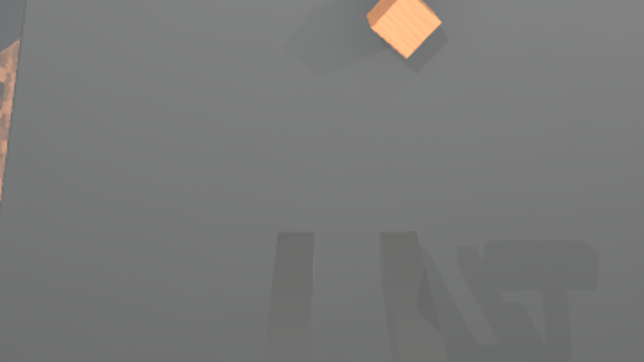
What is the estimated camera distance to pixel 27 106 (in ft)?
1.199

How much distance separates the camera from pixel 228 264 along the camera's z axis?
1.463ft

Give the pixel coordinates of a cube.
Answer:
[403, 20]

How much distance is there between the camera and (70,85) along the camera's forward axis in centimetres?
35.8

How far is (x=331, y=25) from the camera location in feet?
1.116

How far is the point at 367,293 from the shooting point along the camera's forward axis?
0.468 metres

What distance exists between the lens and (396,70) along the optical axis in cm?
35.8

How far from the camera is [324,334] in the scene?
493mm

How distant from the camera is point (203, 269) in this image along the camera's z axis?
44.8 cm
